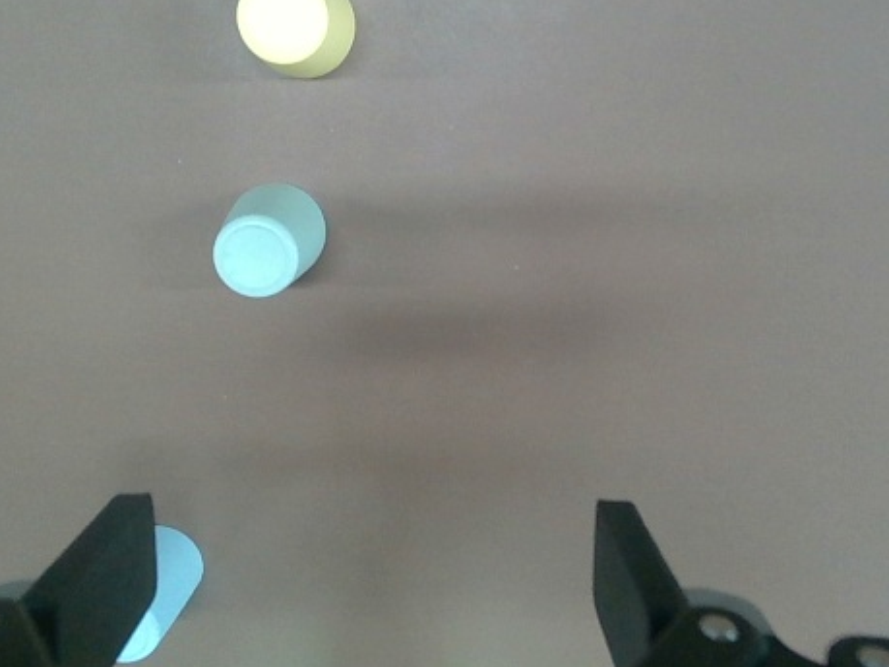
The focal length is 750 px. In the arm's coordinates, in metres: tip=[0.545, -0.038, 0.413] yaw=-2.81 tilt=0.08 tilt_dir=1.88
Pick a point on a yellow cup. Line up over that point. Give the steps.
Yellow cup: pixel (293, 20)
Where the gripper would land: (412, 215)
Offset right in the image ≈ -0.069 m
Offset up in the image ≈ 0.136 m
Image right, in the arm's axes = (cos(yaw), sin(yaw)) = (cos(-2.81), sin(-2.81)) = (-0.946, -0.326)
Image up, in the arm's axes = (-sin(yaw), cos(yaw)) = (0.326, -0.946)
Move = offset right × image right + offset up × image up = -0.069 × (-0.946, -0.326) + 0.136 × (0.326, -0.946) = (0.110, -0.106) m
New position = tip + move = (0.545, -0.038) + (0.110, -0.106) = (0.655, -0.144) m
Distance to move = √(0.110² + (-0.106)²) = 0.153 m
Lined up before the move (within 0.02 m)? 0.153 ≥ 0.02, so no
